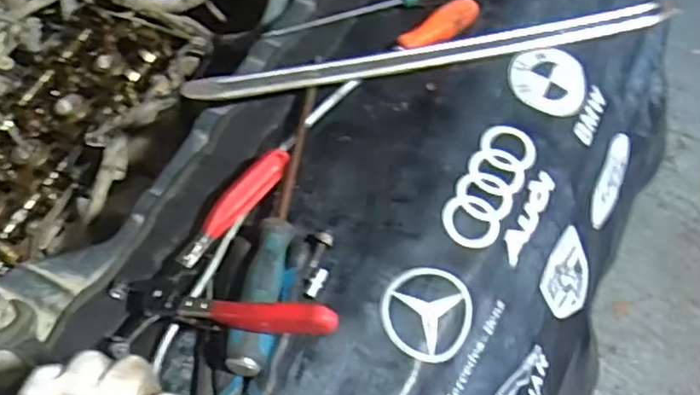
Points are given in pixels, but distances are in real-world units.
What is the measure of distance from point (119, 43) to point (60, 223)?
286mm

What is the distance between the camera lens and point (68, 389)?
15.72 inches

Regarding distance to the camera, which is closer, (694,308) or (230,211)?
(230,211)

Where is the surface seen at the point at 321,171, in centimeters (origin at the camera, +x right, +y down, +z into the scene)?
(-2.6, -2.3, 59.5)

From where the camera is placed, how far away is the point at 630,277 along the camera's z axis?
1.628 m

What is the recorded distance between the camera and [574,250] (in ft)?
2.122

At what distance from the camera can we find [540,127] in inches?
24.36

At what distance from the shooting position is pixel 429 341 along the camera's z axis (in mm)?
519

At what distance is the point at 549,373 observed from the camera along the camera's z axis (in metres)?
0.648

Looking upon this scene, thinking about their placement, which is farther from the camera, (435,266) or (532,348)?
(532,348)

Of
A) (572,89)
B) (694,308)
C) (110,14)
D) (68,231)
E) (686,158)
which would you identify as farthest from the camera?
(686,158)

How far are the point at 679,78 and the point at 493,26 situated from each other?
153.5cm

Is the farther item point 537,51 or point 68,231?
point 68,231

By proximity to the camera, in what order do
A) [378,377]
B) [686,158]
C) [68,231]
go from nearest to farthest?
[378,377], [68,231], [686,158]

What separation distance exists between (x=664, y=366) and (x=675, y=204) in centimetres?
46.1

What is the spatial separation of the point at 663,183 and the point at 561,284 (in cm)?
121.9

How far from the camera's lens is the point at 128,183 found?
0.746m

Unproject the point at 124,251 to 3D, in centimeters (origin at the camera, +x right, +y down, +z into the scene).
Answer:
(-19.5, 4.7, 57.0)

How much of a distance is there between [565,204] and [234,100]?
1.054 feet

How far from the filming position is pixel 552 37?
0.649 m

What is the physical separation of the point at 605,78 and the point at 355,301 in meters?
0.362

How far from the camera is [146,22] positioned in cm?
96.0

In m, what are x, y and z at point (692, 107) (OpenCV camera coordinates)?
(0.968, -0.255, 1.923)
